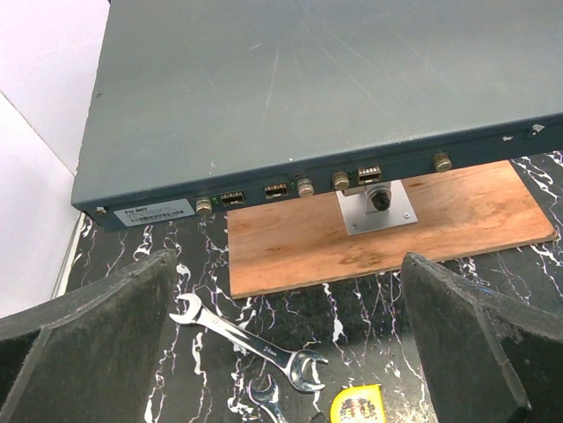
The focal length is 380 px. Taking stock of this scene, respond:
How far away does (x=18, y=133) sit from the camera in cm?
60.0

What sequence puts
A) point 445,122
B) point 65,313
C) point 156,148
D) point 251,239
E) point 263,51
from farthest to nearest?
point 251,239
point 263,51
point 156,148
point 445,122
point 65,313

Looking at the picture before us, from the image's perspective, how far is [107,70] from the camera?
0.31 metres

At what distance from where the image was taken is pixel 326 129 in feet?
0.80

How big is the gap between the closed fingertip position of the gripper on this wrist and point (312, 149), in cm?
10.5

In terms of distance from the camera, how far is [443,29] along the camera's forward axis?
0.28 meters

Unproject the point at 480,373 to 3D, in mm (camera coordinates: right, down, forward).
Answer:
(46, 37, 86)

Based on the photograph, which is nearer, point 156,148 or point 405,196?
point 156,148

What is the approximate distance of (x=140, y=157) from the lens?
252 mm

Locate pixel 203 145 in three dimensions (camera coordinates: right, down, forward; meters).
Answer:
(-0.050, -0.042, 0.249)

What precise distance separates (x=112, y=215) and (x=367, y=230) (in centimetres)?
36.0

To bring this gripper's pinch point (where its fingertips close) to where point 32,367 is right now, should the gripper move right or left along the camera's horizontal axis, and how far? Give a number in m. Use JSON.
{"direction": "left", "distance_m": 0.047}

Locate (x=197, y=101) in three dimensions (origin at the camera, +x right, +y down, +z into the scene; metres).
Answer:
(-0.059, -0.078, 0.272)

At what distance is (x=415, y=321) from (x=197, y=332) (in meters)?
0.41

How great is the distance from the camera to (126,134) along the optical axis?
265 millimetres

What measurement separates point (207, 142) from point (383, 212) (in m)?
0.35

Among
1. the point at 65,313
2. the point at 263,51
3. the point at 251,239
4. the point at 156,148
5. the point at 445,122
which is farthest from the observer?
the point at 251,239

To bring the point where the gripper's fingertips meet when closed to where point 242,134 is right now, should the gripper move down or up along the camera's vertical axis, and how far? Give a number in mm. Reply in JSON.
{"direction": "up", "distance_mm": 69}

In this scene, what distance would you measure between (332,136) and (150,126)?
0.410ft

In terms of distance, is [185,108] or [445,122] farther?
[185,108]

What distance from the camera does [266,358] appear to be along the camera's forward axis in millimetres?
456

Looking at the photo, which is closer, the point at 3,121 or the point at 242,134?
the point at 242,134

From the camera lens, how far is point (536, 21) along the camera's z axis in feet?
0.89

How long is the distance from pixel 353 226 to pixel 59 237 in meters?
0.50

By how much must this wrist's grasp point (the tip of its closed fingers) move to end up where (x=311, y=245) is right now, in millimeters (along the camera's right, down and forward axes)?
(41, 28, 383)

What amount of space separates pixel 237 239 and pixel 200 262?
0.208 feet

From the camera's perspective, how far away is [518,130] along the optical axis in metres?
0.23
